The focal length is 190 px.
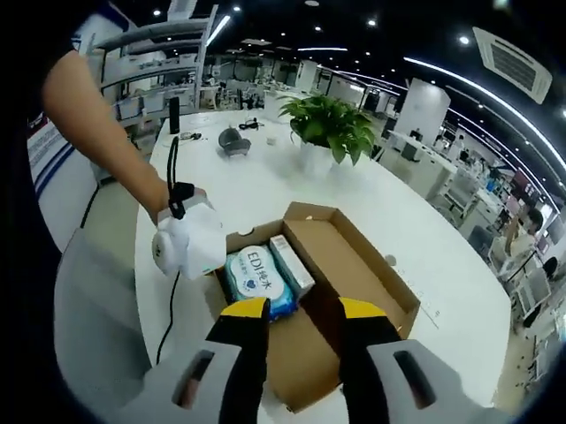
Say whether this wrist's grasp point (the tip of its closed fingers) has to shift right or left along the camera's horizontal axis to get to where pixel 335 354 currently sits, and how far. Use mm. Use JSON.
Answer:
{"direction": "right", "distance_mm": 55}

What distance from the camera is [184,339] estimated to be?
21.6 cm

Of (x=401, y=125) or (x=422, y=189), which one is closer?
(x=422, y=189)

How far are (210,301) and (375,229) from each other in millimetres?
489

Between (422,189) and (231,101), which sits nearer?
(422,189)

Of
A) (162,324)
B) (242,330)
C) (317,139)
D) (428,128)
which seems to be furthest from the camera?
(428,128)

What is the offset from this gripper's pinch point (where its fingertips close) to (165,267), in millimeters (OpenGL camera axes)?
(-131, 9, -6)

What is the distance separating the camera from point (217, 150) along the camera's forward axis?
28.59 inches

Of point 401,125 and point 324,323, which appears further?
point 401,125

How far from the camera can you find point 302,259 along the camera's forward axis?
316mm

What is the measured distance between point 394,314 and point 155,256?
37.6cm

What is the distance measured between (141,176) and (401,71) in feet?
20.698

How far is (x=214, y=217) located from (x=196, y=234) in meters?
0.033

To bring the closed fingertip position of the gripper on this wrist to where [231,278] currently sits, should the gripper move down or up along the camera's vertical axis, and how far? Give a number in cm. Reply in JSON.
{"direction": "down", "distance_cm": 4.7}

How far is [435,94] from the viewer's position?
3170mm

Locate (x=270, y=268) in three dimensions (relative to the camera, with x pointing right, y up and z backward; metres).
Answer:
(-0.045, -0.087, -0.301)

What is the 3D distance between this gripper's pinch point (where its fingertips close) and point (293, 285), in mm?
186

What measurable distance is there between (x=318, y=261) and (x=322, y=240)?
0.068 meters

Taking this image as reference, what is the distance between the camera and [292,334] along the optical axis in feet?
0.892

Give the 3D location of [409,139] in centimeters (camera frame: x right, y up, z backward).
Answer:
(218.8, 150.9, -296.8)

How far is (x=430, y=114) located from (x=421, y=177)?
286.2 centimetres

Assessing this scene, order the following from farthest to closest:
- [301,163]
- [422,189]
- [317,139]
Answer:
[422,189], [301,163], [317,139]

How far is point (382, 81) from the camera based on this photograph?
13.617 feet

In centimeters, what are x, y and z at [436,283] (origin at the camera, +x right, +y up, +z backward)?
(41.3, -20.3, -41.5)

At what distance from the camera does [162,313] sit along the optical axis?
23.4cm

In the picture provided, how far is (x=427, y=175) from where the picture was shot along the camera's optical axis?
2416 millimetres

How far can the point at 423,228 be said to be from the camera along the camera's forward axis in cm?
61.7
